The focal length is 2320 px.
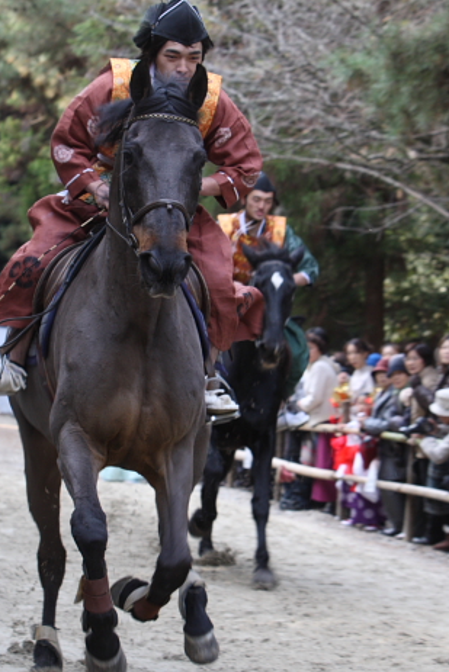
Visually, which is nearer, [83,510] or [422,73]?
[83,510]

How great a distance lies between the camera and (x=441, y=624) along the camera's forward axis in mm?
14583

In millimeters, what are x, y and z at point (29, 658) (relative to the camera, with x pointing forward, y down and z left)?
(11773, 1641, 991)

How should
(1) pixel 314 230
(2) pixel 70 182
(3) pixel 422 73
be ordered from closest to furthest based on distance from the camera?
(2) pixel 70 182 < (3) pixel 422 73 < (1) pixel 314 230

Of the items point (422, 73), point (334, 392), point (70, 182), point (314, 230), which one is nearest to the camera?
point (70, 182)

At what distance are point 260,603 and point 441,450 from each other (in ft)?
16.4

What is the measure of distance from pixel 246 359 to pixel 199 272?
23.1 ft

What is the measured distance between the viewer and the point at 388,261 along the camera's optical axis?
125ft

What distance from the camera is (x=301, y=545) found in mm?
21569

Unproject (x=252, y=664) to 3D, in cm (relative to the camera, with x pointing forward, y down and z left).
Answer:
(1201, 170, -14)

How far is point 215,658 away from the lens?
10160mm

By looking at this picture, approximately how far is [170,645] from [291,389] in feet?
20.8

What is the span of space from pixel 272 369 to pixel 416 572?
6.74ft

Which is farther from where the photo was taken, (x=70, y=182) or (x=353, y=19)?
(x=353, y=19)

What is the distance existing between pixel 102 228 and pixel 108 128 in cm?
119

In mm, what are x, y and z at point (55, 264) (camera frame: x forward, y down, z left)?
(11764, -362, 857)

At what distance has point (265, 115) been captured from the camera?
31.4 m

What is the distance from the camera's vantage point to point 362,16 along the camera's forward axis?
30603mm

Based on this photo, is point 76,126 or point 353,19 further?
point 353,19

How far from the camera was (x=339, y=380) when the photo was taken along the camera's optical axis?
2787cm

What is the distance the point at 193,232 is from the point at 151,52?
4.46ft

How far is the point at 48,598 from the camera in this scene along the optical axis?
11.7 metres

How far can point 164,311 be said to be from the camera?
9.88 metres
